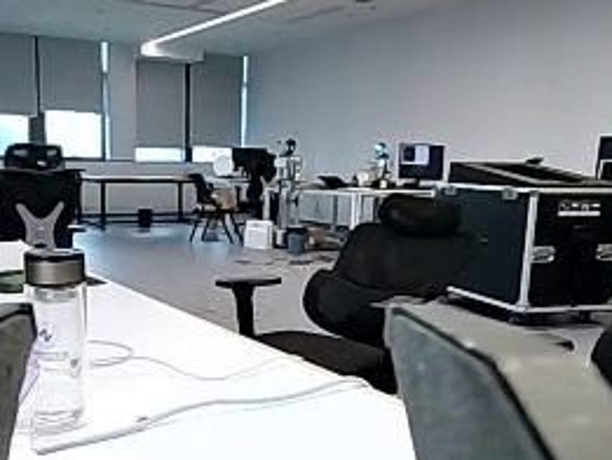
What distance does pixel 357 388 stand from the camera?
0.880 metres

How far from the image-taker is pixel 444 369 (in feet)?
0.270

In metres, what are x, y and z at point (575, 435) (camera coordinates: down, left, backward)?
(0.018, -0.023, -0.065)

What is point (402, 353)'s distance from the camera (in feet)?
0.315

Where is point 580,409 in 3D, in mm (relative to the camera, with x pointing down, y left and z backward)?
(17, -25, -68)

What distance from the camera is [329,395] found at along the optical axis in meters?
0.846

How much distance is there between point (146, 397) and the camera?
790 mm

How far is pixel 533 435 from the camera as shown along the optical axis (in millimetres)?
66

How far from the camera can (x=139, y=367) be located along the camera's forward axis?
35.59 inches

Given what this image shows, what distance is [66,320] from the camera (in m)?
0.689

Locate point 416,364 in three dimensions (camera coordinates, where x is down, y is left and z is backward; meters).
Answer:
(0.017, -0.014, -0.091)

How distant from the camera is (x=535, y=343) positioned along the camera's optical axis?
0.077 meters
